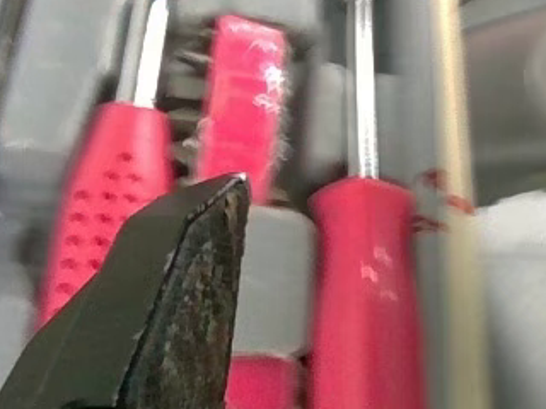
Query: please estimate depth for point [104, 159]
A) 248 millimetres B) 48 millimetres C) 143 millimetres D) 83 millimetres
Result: C
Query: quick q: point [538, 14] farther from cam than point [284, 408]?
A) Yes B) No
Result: A
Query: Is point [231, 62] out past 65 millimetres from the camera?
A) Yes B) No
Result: A
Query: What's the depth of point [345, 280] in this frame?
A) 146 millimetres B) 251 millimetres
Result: A
